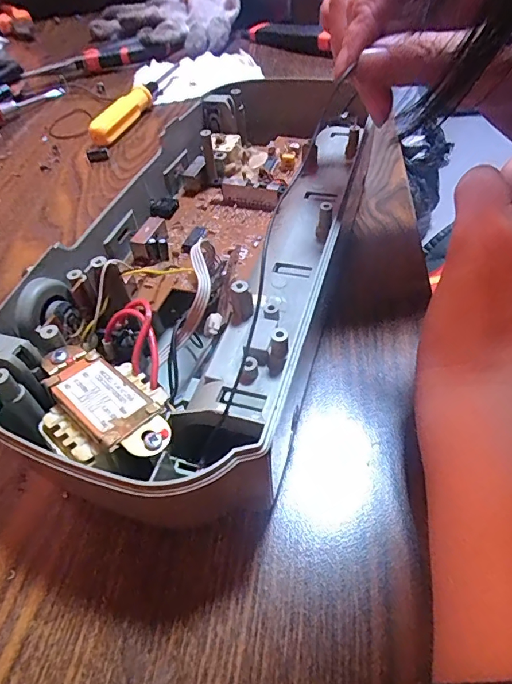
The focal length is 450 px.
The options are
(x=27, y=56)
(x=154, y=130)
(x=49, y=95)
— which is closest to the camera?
(x=154, y=130)

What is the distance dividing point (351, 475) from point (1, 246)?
0.260 meters

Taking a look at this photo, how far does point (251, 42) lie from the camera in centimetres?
50.7

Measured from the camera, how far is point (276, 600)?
150mm

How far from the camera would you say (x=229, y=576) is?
0.156 metres

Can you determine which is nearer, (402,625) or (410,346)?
(402,625)

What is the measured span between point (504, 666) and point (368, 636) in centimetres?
5.0

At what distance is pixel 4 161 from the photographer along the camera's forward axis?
1.222 feet

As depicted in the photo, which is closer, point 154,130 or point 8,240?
point 8,240

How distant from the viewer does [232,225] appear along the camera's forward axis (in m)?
0.256

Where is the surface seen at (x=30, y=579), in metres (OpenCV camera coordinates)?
(-0.079, 0.083, 0.159)

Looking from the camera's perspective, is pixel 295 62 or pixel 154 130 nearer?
pixel 154 130

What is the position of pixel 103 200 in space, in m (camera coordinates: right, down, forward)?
(-0.112, -0.103, 0.326)

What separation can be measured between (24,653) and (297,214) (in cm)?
20.9

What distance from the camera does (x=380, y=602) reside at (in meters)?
0.147

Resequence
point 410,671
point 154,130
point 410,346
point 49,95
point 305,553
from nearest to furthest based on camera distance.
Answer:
point 410,671 → point 305,553 → point 410,346 → point 154,130 → point 49,95

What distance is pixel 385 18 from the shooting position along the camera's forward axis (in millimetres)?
163

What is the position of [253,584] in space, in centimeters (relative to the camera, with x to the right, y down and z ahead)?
(-0.1, 8.2, 15.3)

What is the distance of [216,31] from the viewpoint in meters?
0.500

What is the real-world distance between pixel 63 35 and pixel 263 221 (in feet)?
1.830

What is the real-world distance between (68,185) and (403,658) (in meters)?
0.350

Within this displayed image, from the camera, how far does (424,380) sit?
0.163m

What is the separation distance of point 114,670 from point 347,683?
0.232 ft
